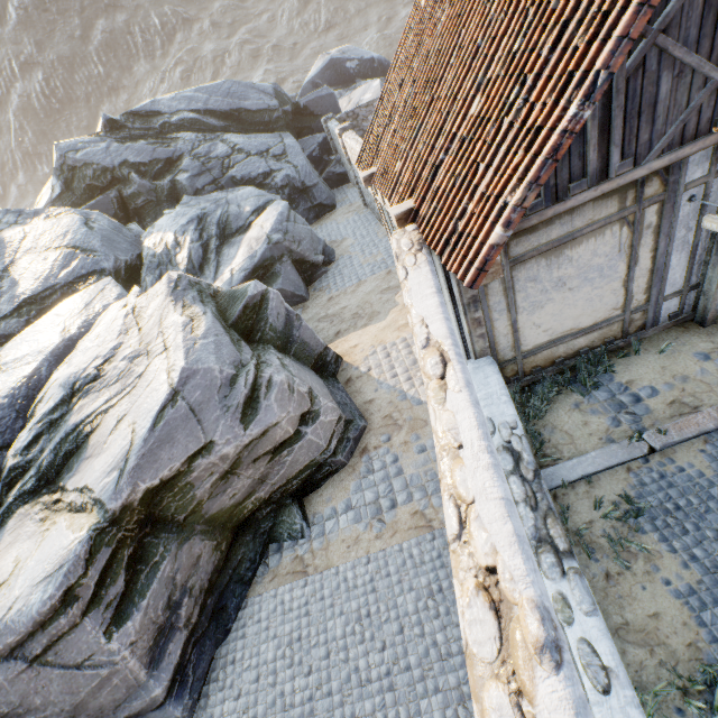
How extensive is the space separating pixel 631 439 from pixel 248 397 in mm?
5293

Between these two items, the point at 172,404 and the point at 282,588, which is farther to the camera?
the point at 282,588

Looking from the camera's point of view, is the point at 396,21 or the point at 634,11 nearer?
the point at 634,11

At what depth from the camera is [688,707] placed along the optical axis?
3.20m

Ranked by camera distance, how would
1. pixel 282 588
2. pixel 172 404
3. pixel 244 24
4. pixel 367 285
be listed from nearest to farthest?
pixel 172 404, pixel 282 588, pixel 367 285, pixel 244 24

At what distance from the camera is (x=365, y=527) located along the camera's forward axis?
553 cm

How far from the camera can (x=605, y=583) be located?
158 inches

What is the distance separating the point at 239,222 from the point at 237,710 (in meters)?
13.0

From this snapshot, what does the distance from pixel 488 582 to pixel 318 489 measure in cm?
484

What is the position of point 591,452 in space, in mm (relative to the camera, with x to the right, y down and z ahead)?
(3247, 1307, 5008)

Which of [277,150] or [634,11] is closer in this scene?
[634,11]

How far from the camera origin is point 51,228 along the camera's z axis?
1209 centimetres

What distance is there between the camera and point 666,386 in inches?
210

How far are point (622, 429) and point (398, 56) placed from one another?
910cm

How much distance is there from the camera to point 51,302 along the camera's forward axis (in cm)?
998

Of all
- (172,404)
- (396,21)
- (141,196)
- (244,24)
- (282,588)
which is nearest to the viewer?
(172,404)

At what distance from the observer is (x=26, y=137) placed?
200 ft

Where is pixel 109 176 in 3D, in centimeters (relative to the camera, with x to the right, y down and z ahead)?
(-1160, -847, 1669)

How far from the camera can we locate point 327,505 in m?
6.06

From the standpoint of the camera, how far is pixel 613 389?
18.4ft

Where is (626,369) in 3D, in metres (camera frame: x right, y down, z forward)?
(4.30, 0.17, 5.77)

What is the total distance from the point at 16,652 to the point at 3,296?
10093mm

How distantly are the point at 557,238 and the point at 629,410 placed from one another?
278 cm
